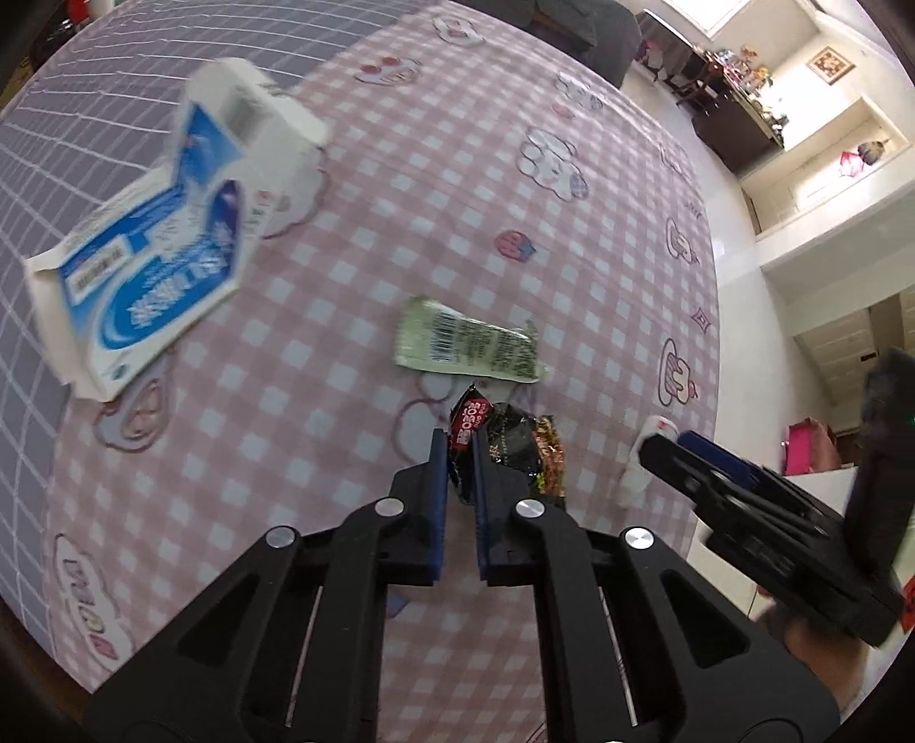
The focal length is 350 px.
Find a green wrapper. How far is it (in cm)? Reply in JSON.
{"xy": [468, 346], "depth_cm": 18.2}
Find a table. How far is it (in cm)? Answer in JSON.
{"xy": [354, 240], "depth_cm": 17.8}
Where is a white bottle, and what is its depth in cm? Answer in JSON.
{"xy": [634, 482], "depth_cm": 19.8}
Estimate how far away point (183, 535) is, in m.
0.110
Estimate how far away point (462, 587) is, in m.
0.149
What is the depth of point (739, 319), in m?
1.652
